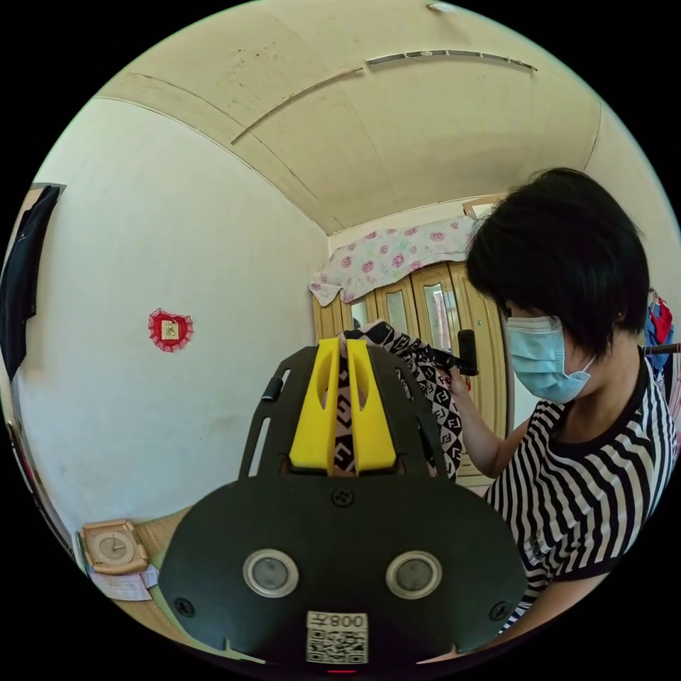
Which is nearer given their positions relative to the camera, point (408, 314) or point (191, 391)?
point (191, 391)

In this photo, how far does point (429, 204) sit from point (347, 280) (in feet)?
4.98

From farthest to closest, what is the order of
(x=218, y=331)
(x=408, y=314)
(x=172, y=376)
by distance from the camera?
(x=408, y=314) → (x=218, y=331) → (x=172, y=376)

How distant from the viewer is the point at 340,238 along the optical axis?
258.1 centimetres

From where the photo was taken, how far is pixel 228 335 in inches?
53.53

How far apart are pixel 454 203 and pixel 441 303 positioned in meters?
1.50

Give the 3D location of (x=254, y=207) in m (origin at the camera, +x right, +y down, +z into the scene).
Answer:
(-0.894, -1.367, 1.570)

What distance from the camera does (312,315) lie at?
2294 mm

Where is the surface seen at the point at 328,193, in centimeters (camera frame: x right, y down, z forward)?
(-19.1, -180.7, 195.4)

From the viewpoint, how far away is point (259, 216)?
1.63m

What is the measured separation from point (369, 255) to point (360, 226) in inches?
34.80

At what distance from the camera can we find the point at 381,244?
6.041 feet

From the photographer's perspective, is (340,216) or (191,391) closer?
(191,391)

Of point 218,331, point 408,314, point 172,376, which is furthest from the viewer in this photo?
point 408,314

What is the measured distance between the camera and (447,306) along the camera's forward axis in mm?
1619

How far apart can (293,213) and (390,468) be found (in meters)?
2.65

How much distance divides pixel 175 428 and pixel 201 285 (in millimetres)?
980

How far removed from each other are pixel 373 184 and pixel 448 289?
1.47 meters

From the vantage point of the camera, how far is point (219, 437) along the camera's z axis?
1.18 m

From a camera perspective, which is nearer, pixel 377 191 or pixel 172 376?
pixel 172 376

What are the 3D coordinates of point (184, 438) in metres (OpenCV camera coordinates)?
(-1.029, 0.586, 0.946)

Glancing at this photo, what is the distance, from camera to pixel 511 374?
1362 millimetres

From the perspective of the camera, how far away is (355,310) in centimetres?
209.6
